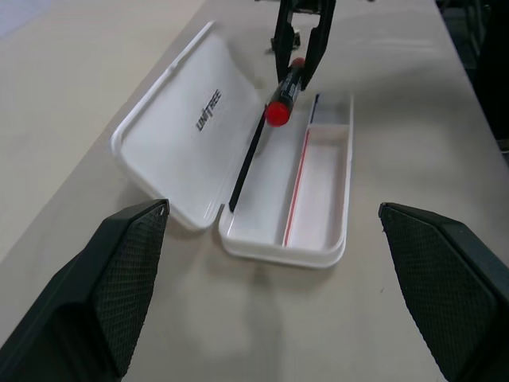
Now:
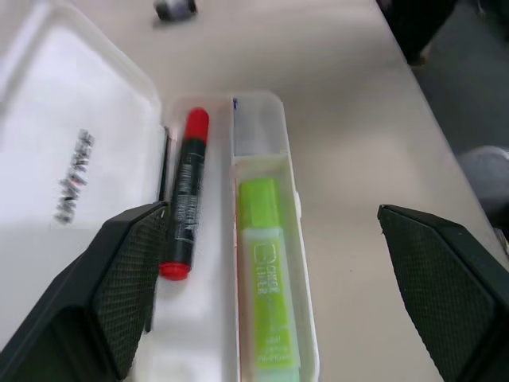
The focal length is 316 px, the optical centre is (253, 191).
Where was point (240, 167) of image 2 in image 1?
[312, 132]
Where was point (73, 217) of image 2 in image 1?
[203, 130]
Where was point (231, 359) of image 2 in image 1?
[281, 241]
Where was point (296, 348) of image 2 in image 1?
[329, 240]
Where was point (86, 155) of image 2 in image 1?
[216, 102]
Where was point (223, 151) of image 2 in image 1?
[302, 126]
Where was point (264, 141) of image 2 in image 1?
[333, 121]
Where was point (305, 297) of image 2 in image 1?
[342, 212]
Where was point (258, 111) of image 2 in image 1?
[332, 103]
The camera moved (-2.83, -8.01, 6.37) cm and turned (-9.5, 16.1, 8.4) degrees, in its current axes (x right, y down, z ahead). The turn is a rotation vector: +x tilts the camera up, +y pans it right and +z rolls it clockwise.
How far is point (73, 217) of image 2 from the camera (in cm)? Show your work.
Match in image 1: (203, 130)
Lens distortion: small
Without the rotation = (203, 130) rotated by (9.5, -16.1, -8.4) degrees = (86, 81)
Parallax in y = 81 - 217 = -136 px
Pixels from centre = 81 - 191 = -110 px
Depth = (focal length × move down - pixels from centre × move ahead) / parallax = (316 × (-8.01) - (-110) × 6.37) / (-136) = (-2531.16 - (-700.7)) / (-136) = -1830.46 / (-136) = 13.5 cm
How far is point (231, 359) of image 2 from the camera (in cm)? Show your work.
Match in image 1: (281, 241)
Lens distortion: small
Without the rotation = (281, 241) rotated by (9.5, -16.1, -8.4) degrees = (195, 190)
Parallax in y = 190 - 359 = -169 px
Pixels from centre = 190 - 191 = -1 px
Depth = (focal length × move down - pixels from centre × move ahead) / parallax = (316 × (-8.01) - (-1) × 6.37) / (-169) = (-2531.16 - (-6.37)) / (-169) = -2524.79 / (-169) = 14.9 cm
